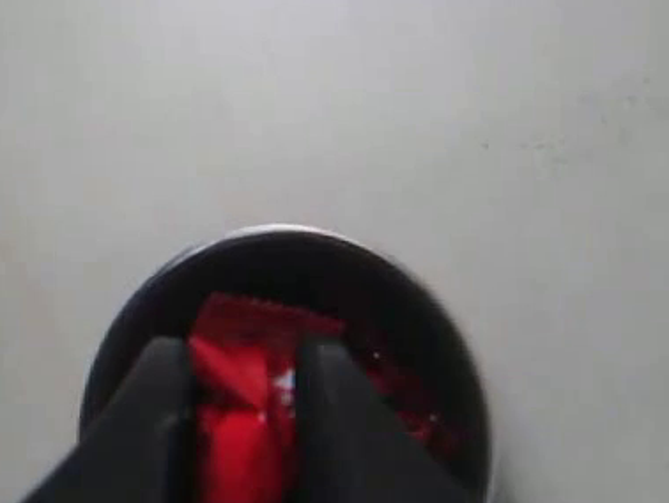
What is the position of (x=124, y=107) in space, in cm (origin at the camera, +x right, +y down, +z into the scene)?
(-6.0, -4.1, 24.2)

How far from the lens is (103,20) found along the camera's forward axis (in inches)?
9.73

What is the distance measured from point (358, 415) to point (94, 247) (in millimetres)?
156

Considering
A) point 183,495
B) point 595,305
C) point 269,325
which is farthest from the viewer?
point 595,305

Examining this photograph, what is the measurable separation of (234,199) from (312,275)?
0.259 ft

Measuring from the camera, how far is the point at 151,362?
0.106 m

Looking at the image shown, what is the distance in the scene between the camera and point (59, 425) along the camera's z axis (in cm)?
22.8

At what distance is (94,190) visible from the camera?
23.8 cm

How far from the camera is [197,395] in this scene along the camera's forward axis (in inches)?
4.14

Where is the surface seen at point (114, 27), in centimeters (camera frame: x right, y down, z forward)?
(-6.4, -6.5, 24.6)

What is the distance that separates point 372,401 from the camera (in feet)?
0.329

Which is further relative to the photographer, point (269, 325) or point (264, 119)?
point (264, 119)

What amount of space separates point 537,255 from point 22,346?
136 mm

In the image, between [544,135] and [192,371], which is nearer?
[192,371]

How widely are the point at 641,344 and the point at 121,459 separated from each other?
0.525 feet

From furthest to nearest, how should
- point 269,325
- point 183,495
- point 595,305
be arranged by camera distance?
point 595,305, point 269,325, point 183,495

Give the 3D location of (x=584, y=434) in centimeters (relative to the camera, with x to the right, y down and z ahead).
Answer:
(5.7, 4.2, 21.4)

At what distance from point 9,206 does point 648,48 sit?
0.578ft

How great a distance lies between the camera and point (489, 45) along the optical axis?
0.232 meters

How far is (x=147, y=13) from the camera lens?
0.806ft

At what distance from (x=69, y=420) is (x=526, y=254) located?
0.407 ft

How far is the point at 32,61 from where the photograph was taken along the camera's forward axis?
0.248m

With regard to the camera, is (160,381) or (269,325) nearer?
(160,381)
